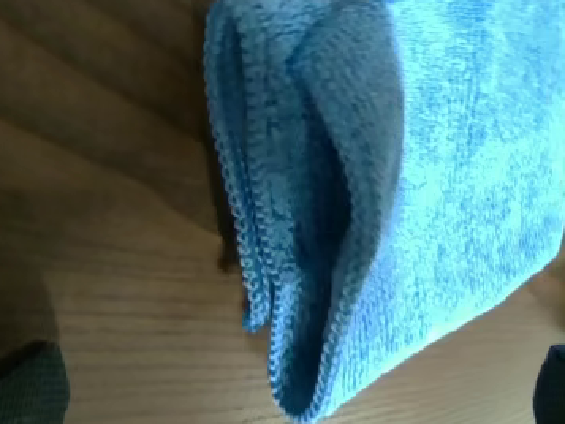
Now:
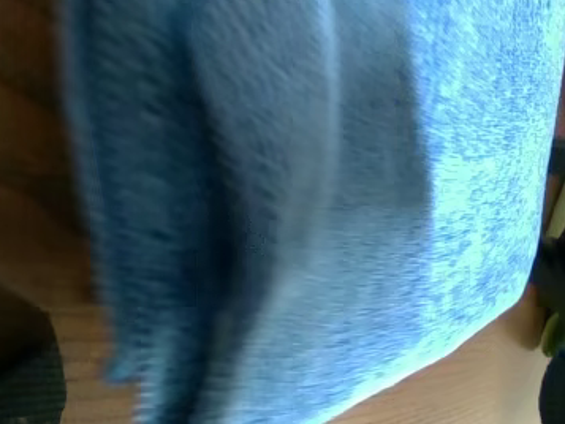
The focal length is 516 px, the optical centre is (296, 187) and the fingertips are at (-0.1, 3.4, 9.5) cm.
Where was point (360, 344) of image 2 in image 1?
[429, 294]
